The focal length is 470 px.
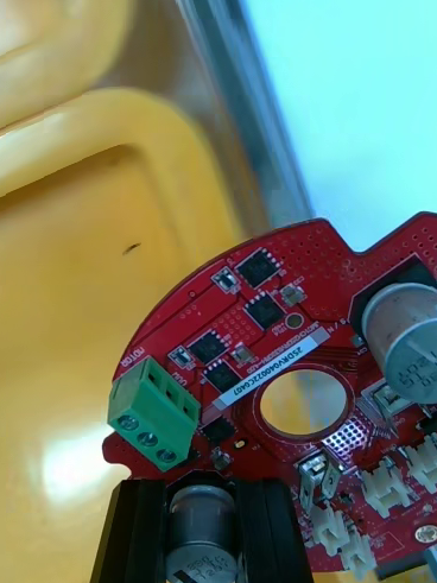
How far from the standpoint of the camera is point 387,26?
18.4 cm

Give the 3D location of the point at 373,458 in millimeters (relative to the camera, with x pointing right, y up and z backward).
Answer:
(37, -40, -115)

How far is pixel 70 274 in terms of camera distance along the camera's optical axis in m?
0.203

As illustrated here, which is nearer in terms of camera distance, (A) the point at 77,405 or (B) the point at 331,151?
(B) the point at 331,151

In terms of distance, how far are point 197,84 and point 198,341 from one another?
4.76 inches

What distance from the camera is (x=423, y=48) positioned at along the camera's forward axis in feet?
0.623

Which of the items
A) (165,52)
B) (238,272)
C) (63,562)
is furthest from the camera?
(63,562)

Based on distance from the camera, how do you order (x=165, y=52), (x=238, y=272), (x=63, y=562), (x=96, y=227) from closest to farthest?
1. (x=238, y=272)
2. (x=165, y=52)
3. (x=96, y=227)
4. (x=63, y=562)

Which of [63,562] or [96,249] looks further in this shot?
[63,562]

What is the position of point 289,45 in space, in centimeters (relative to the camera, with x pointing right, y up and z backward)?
(2.8, 9.7, -18.0)

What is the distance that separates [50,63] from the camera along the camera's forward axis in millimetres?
112

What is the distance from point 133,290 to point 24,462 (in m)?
0.110

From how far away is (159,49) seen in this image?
6.81 inches

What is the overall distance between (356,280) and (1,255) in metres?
0.154

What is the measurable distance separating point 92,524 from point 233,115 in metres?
0.229

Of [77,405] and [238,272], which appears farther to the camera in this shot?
[77,405]

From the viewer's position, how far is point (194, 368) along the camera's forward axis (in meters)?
0.105

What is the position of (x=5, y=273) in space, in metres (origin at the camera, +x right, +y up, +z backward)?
(-0.092, 0.008, -0.197)

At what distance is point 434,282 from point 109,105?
0.089m

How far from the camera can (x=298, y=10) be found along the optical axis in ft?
0.577

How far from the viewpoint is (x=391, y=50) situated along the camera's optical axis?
0.617ft

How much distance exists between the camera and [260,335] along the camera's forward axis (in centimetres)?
10.3

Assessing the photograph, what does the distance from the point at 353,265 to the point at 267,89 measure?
0.382ft
